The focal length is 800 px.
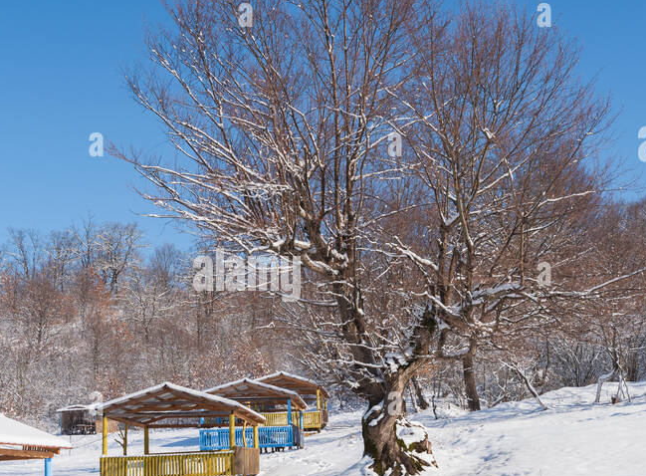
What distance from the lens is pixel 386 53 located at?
19.3 meters

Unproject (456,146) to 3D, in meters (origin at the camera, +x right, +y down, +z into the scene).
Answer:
(2.80, -1.90, 17.62)

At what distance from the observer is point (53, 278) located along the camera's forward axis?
241 feet

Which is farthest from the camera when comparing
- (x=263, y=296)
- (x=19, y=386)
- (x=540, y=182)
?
(x=19, y=386)

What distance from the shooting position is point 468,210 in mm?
17814

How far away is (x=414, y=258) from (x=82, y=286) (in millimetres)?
55668

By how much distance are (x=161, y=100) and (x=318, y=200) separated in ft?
14.3

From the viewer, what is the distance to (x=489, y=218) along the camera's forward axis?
2015 cm

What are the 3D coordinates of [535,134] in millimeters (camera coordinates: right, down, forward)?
(4596, -2206, 18319)

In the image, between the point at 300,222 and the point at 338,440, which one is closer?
the point at 300,222

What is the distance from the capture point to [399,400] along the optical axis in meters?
19.0

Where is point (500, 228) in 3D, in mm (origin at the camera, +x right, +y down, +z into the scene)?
(4180, -188, 19598)

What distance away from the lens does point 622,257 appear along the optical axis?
2414 centimetres

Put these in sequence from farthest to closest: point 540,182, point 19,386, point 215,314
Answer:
point 215,314 > point 19,386 > point 540,182

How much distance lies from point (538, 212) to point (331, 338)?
17.8 feet

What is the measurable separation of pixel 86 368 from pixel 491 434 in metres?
41.4

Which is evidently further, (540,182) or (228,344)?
(228,344)

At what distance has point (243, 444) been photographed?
29784 millimetres

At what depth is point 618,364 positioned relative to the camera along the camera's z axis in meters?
29.1

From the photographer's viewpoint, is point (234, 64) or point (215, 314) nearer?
point (234, 64)

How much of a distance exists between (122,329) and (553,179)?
168 feet

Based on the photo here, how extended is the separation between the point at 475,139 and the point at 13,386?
43153mm

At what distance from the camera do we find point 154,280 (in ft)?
247
